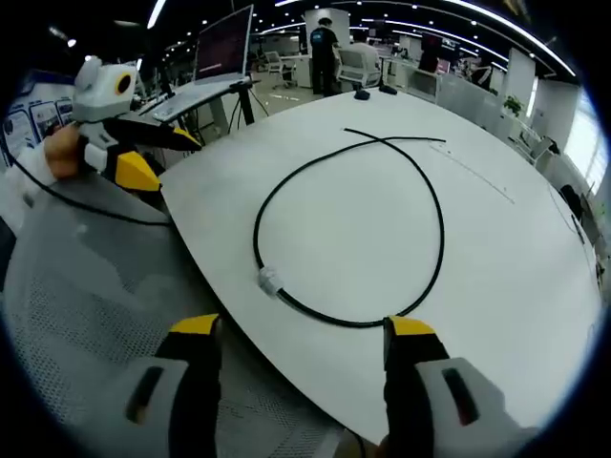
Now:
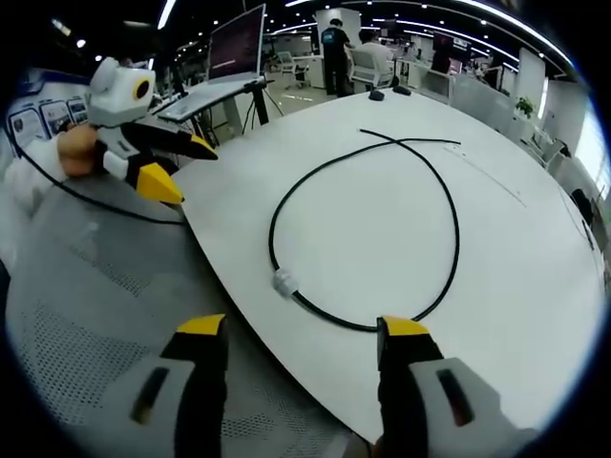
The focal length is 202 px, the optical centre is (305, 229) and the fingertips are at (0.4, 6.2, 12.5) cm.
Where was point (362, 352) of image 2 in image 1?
[348, 348]
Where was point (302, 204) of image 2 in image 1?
[287, 203]
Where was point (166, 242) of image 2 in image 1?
[153, 244]
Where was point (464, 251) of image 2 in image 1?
[449, 248]
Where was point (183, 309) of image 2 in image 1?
[171, 310]
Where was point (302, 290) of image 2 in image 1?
[287, 288]
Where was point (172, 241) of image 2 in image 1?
[159, 243]
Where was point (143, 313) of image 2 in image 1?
[133, 314]
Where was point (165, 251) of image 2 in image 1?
[152, 252]
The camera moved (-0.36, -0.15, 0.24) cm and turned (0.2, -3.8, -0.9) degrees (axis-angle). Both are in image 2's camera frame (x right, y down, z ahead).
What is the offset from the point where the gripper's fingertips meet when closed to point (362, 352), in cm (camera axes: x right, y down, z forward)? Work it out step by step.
Match in image 1: (348, 348)
Lens distortion: too large to triangulate
Estimated depth ≈ 17.5 cm
Right of the camera ≈ 5.9 cm
Down from the camera ≈ 12.8 cm
From the fingertips = (right, down, depth) - fingertips = (5.9, 12.8, 17.5) - (0.4, 6.2, 12.5) = (5.5, 6.6, 5.0) cm
Between the fingers? no
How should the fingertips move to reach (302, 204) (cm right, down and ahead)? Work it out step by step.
Match in image 1: (287, 203)
Lens distortion: small
With the camera's turn undone = (287, 203) rotated by (-0.2, 3.8, 0.9) degrees = (301, 204)
Parallax in x = 301 - 302 = -1 px, too small to triangulate
Estimated depth ≈ 31.4 cm
Right of the camera = (x - centre x) * depth / focal length = (302 - 305) * 31.4 / 202 = -0.5 cm
Down from the camera = (y - centre y) * depth / focal length = (204 - 229) * 31.4 / 202 = -3.9 cm
From the fingertips = (right, down, depth) - fingertips = (-0.5, -3.9, 31.4) - (0.4, 6.2, 12.5) = (-0.9, -10.1, 18.9) cm
Between the fingers? no
